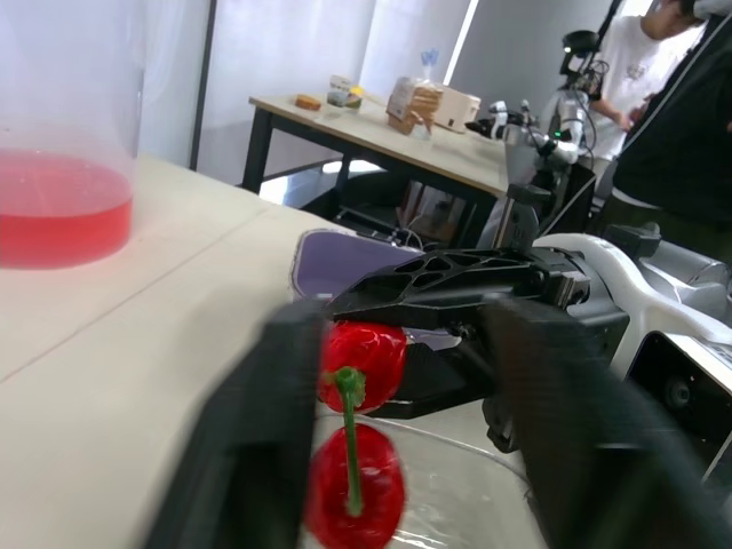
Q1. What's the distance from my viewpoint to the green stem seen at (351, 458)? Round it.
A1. Roughly 0.10 meters.

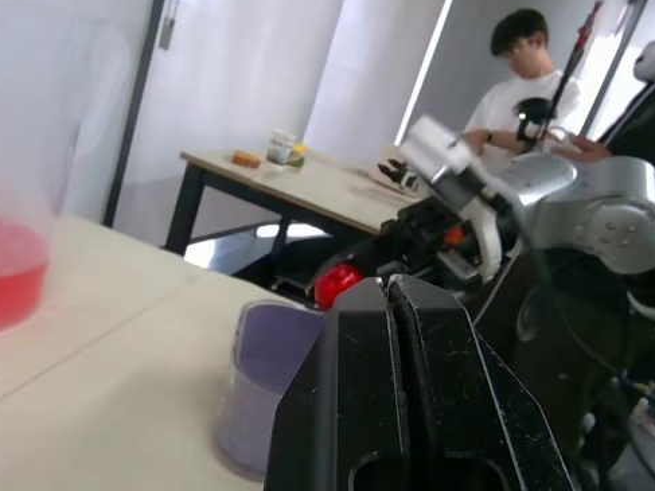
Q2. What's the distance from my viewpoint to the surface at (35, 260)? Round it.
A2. Roughly 0.45 meters.

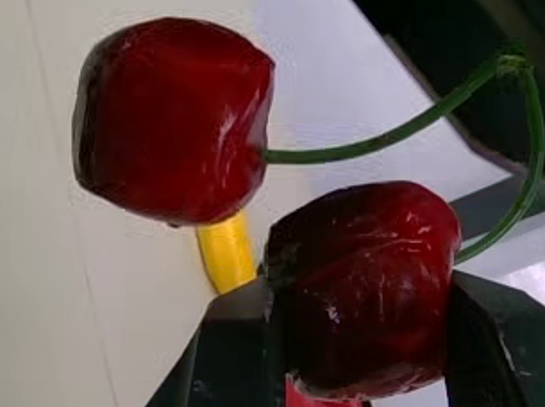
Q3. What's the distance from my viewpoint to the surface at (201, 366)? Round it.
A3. Roughly 0.07 meters.

